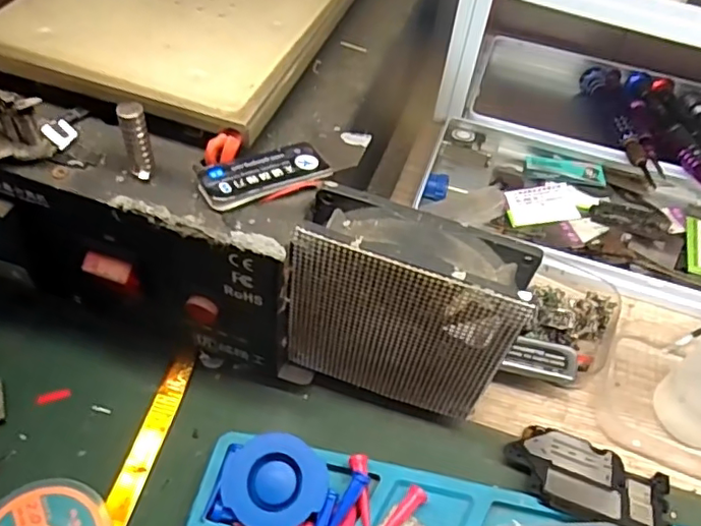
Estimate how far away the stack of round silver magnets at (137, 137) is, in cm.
18.8
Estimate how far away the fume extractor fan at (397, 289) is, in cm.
22.5
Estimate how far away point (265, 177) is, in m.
0.199
